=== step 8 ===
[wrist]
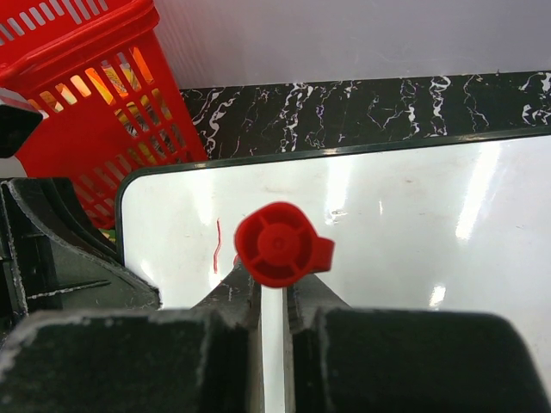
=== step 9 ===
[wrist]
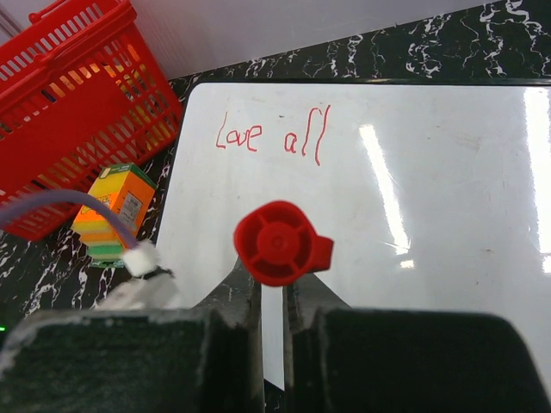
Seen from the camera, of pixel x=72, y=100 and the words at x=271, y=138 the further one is pixel x=72, y=100.
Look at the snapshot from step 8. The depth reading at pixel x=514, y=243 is 8 inches.
